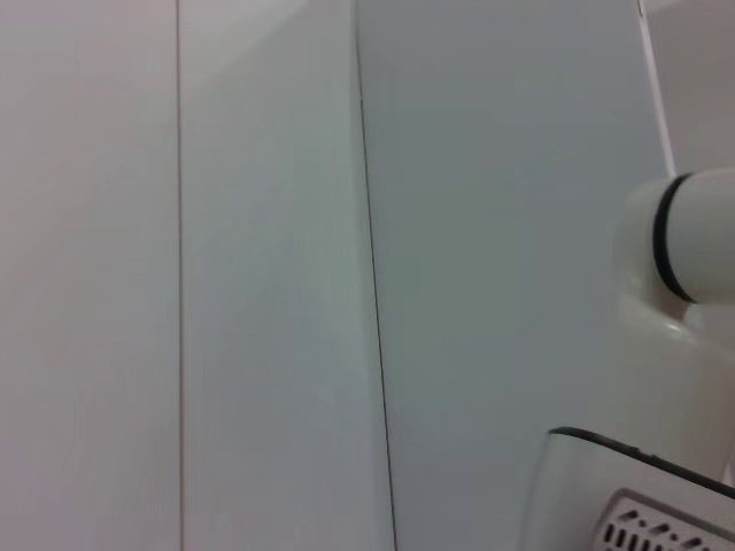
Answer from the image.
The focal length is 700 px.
[request] Identify the one closer to the camera: the point at 493,30 or the point at 137,234.
[reply] The point at 137,234
[request] So how far is the point at 137,234 from the point at 347,164, in metres?
[reply] 0.413 meters
[request] How far from the camera would you say the point at 21,289 is, in metres?
[reply] 0.476 meters
[request] Estimate the distance from the camera to the point at 198,455. Answer in metres.
[reply] 0.593 meters
[request] Next: the point at 180,94 or the point at 565,414, which is closer to the camera?
[reply] The point at 180,94
